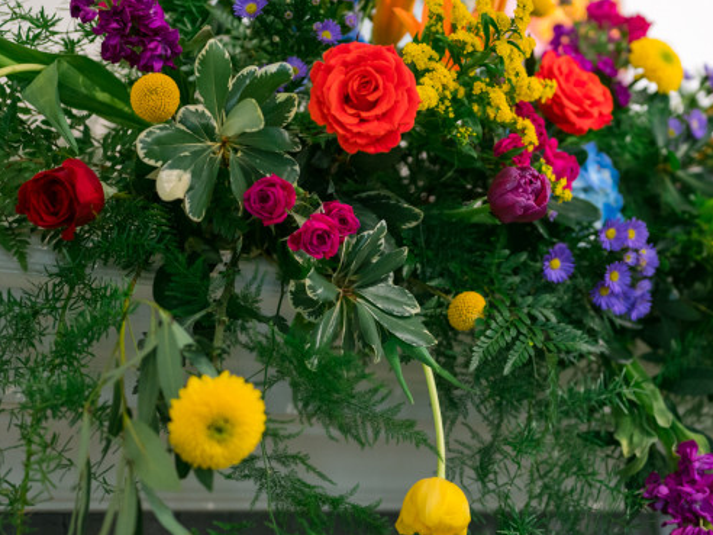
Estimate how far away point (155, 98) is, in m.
0.93
